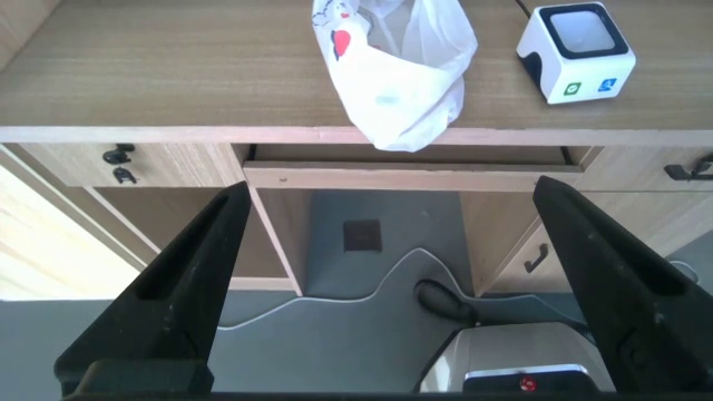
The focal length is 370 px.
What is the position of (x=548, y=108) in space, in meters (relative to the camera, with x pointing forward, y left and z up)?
(0.455, -0.244, 0.125)

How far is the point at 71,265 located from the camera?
796 mm

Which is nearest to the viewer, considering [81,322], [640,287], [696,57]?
[640,287]

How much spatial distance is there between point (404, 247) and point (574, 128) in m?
0.73

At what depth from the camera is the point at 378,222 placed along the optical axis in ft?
3.85

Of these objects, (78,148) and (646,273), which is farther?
(78,148)

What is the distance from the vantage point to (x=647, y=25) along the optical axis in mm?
554

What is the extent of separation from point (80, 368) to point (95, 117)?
490 millimetres

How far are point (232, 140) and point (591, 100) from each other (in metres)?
0.46

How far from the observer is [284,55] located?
516mm

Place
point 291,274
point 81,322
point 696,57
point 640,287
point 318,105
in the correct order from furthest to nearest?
point 81,322
point 291,274
point 696,57
point 318,105
point 640,287

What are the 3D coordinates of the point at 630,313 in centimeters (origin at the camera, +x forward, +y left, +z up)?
(8.4, -6.4, -2.4)

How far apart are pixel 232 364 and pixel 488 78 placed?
893 millimetres

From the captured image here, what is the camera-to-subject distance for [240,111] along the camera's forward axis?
455 mm

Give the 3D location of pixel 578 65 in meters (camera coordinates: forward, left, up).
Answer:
(0.416, -0.258, 0.164)

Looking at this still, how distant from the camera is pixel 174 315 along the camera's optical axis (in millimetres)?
79

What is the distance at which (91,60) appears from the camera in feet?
1.68

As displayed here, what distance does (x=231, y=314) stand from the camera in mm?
1025

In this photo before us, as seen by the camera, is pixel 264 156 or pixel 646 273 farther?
pixel 264 156

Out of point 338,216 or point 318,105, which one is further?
point 338,216

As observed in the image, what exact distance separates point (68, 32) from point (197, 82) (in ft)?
0.83

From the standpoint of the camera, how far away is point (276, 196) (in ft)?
2.40

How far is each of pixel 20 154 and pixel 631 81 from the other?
2.790ft
